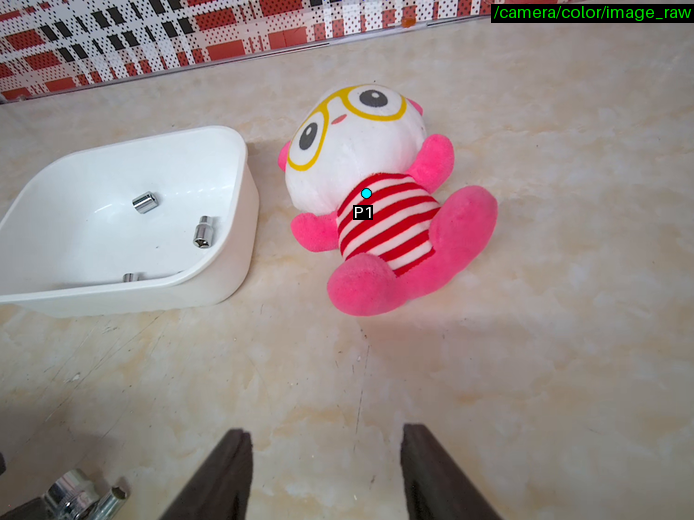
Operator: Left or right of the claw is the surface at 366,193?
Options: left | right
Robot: right
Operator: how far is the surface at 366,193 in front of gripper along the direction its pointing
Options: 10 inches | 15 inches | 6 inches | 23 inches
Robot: 6 inches
